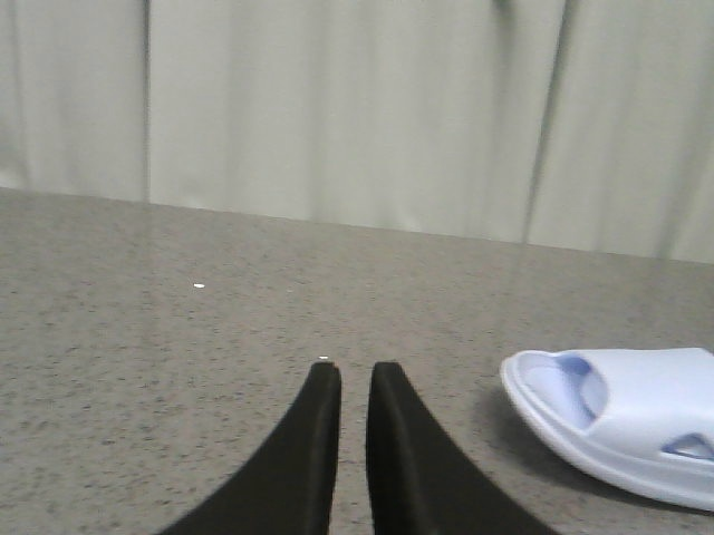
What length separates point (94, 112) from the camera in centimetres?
57.3

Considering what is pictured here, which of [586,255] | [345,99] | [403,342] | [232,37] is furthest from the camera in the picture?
[586,255]

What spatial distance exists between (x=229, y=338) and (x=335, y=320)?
0.275 ft

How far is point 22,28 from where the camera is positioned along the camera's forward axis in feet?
1.766

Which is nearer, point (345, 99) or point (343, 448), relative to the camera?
point (343, 448)

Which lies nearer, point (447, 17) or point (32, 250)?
point (32, 250)

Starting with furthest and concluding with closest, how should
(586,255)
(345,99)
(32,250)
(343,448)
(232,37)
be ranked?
(586,255), (345,99), (232,37), (32,250), (343,448)

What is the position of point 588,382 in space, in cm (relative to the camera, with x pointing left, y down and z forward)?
(-12.9, 7.7, 30.9)

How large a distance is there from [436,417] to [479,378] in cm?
5.9

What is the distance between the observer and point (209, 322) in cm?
39.4

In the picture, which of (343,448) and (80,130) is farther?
(80,130)

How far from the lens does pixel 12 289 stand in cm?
40.1

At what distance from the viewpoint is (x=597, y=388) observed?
30.2 cm

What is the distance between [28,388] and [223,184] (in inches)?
13.52

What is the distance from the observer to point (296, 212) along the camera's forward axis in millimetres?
638

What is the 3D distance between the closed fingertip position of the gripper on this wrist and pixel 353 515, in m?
0.165

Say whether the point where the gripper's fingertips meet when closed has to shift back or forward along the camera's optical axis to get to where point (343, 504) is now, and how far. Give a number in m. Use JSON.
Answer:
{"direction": "forward", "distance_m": 0.143}

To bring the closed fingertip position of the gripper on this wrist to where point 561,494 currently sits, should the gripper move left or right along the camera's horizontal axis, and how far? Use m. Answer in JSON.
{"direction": "right", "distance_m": 0.105}

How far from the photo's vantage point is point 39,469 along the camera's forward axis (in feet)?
0.832

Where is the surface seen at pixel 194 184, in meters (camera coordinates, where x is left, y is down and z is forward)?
(0.180, -0.068, 0.610)

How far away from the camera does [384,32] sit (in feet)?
1.909

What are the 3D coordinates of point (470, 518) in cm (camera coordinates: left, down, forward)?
(-1.3, 3.2, 6.4)

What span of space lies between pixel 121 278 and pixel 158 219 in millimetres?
143

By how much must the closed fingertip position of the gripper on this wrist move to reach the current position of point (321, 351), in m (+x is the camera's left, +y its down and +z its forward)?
(0.024, 0.040, 0.263)

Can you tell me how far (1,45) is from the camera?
545mm

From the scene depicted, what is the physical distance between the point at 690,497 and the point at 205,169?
0.512 m

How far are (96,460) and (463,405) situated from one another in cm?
20.6
